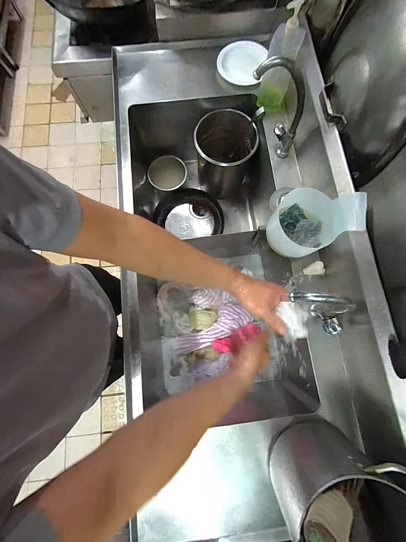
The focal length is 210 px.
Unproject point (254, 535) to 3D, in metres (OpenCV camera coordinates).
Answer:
(0.120, 0.623, 0.490)

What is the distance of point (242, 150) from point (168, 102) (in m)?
0.34

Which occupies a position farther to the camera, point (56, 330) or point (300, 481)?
point (300, 481)

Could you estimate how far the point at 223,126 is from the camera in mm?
830

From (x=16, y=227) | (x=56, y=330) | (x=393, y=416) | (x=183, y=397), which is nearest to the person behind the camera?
(x=16, y=227)

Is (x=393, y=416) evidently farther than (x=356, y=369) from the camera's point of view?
No

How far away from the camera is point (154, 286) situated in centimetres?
85.6

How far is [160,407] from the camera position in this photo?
1.186ft

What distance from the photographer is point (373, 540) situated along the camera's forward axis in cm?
39.1

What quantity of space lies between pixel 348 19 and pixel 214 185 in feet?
2.00

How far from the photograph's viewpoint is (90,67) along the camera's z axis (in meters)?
0.86

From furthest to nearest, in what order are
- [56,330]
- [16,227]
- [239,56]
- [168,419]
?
[239,56]
[168,419]
[56,330]
[16,227]

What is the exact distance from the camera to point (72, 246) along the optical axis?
0.987 ft

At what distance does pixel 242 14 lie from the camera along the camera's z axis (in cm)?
74.6

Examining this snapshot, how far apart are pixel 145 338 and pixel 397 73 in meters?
1.00

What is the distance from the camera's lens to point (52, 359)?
0.916ft

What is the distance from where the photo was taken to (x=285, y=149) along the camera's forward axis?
65.7 centimetres

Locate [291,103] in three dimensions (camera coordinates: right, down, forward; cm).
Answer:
(28.7, -54.3, 67.5)

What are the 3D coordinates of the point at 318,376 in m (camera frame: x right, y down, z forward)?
(0.322, 0.293, 0.579)

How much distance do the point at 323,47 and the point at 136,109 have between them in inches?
24.06

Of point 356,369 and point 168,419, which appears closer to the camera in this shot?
point 168,419

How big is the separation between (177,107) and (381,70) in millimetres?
616

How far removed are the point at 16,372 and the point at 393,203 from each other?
0.79m
